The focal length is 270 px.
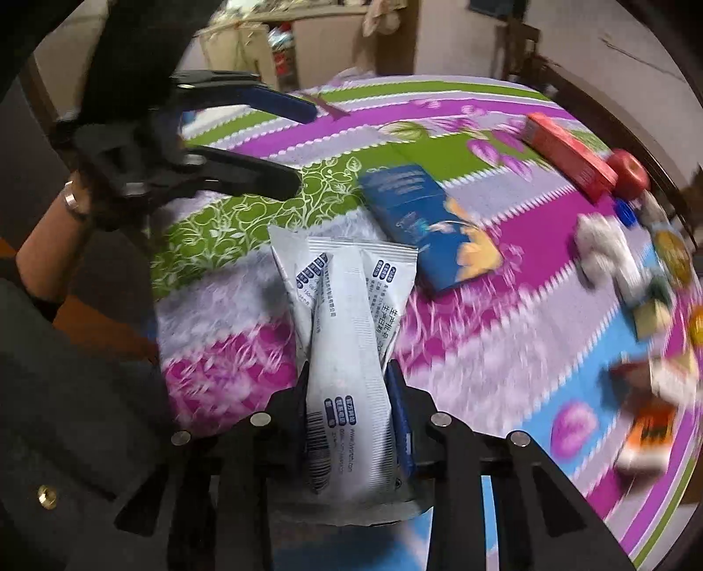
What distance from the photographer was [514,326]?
16.4cm

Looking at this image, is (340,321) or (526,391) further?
(526,391)

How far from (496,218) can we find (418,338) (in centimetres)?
13.6

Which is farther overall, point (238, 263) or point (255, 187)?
point (238, 263)

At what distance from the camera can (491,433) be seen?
0.136 meters

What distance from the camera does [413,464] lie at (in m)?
0.063

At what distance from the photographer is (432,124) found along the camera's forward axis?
10.69 inches

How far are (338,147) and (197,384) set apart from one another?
0.817 feet

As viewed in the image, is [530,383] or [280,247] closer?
[280,247]

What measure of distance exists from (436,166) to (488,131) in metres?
0.139

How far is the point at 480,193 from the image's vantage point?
0.219 meters

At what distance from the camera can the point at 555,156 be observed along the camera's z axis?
23.9 cm

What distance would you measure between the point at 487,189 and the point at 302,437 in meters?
0.256

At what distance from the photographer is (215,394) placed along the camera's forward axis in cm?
14.9

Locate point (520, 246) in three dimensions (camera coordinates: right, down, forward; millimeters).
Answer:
(144, -45, 194)

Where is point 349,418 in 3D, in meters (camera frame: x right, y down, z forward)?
(-0.001, 0.039, 0.082)

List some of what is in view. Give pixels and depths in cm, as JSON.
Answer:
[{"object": "white wrapper", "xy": [347, 374], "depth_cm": 9.0}, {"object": "counter", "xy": [483, 352], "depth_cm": 15.8}]

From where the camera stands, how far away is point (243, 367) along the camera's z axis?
0.514 ft
